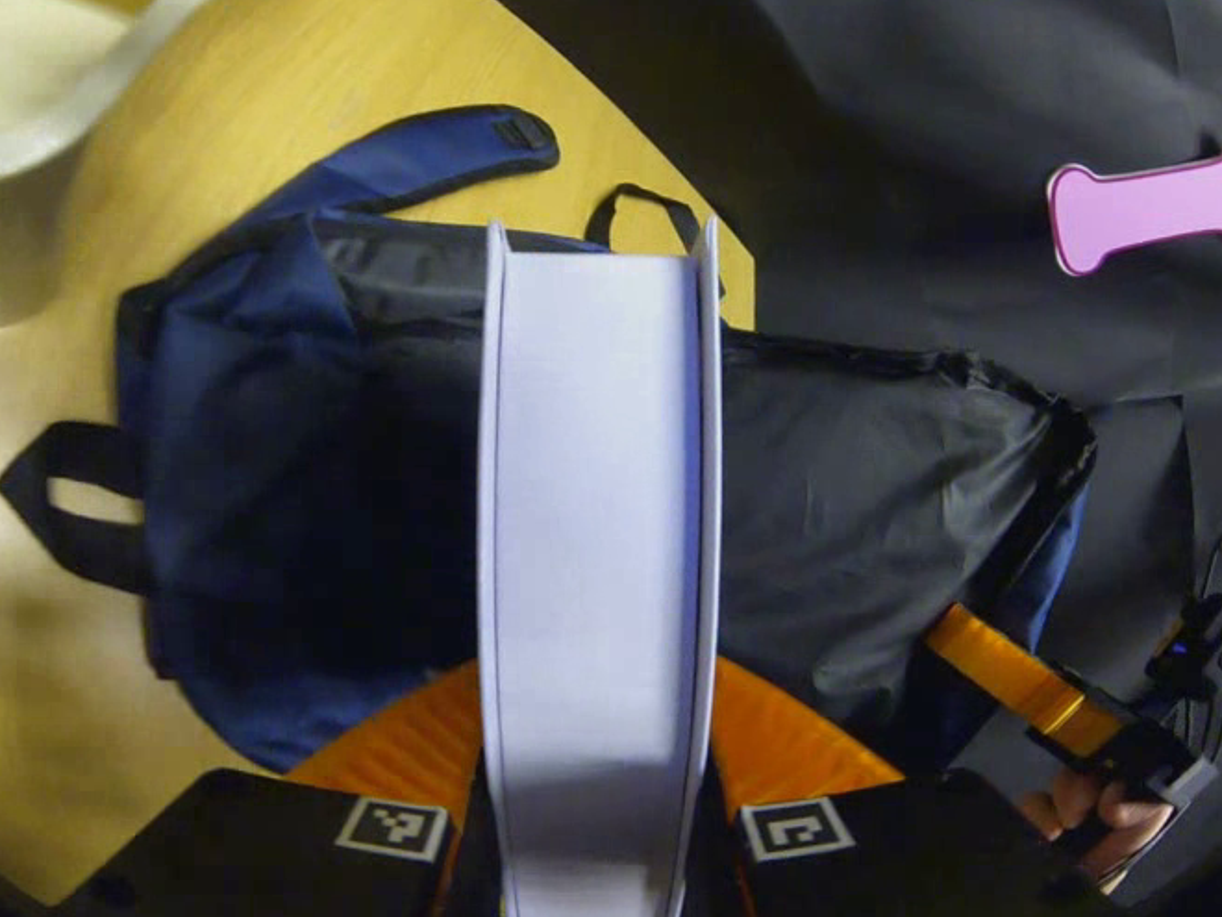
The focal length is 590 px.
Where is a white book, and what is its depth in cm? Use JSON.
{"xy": [595, 515], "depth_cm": 9.8}
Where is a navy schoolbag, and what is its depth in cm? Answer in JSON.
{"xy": [278, 480], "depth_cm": 20.8}
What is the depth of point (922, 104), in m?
0.33
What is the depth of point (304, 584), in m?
0.20
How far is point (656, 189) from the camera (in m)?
0.47
